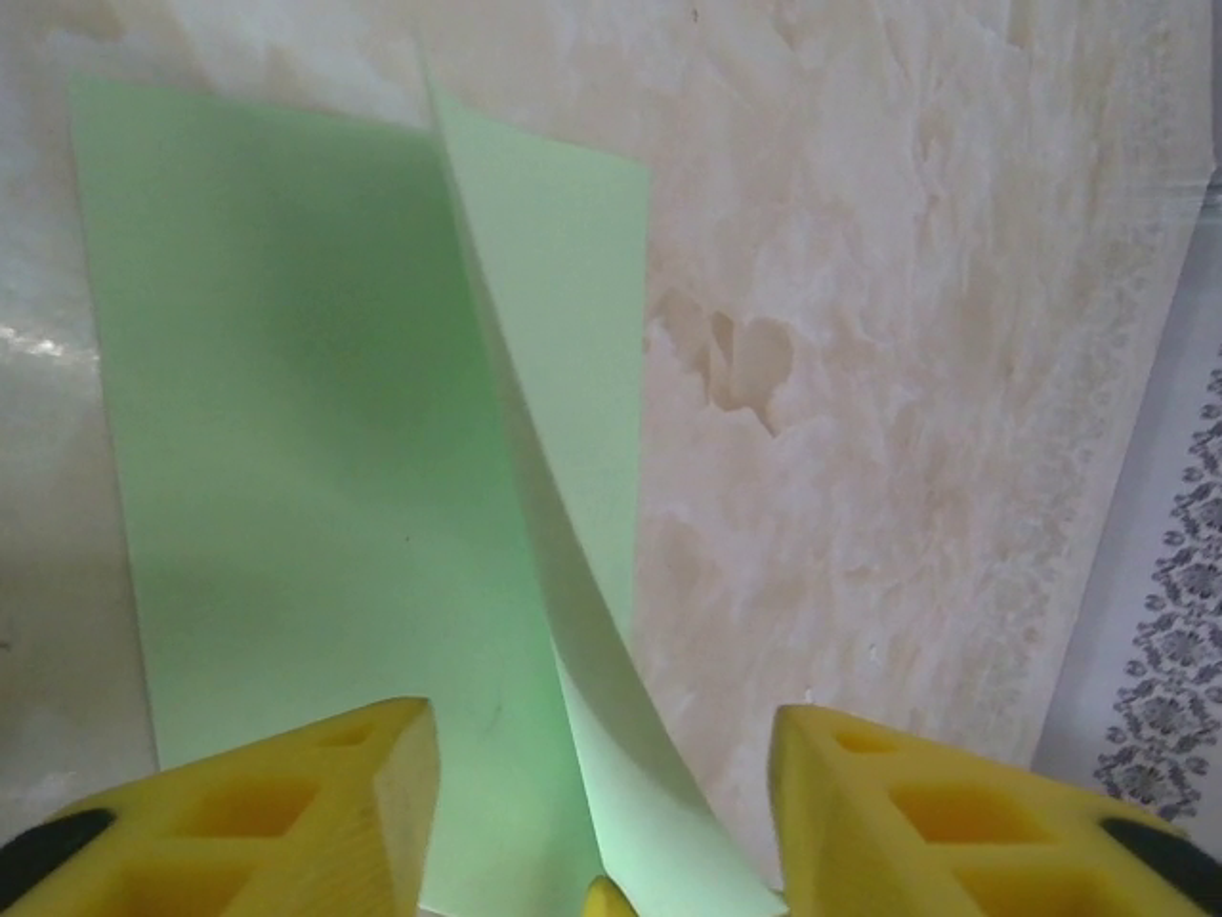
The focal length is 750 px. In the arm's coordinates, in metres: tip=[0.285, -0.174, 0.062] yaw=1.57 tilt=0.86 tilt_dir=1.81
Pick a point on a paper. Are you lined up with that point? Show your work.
Paper: pixel (333, 554)
Spot straight below the gripper: (384, 616)
Gap right in the picture ≈ -0.007 m
Gap up in the picture ≈ 0.013 m
Picture right, in the arm's axes = (cos(yaw), sin(yaw)) = (cos(1.57), sin(1.57)) = (0.001, 1.000)
Picture up, in the arm's axes = (-sin(yaw), cos(yaw)) = (-1.000, 0.001)
Move = gap right × picture right + gap up × picture up = -0.007 × (0.001, 1.000) + 0.013 × (-1.000, 0.001) = (-0.013, -0.007) m
Target = tip + move = (0.285, -0.174) + (-0.013, -0.007) = (0.272, -0.181) m
Length of the move = √((-0.013)² + (-0.007)²) = 0.015 m
Lined up (within 0.02 m)? 0.015 < 0.02, so yes
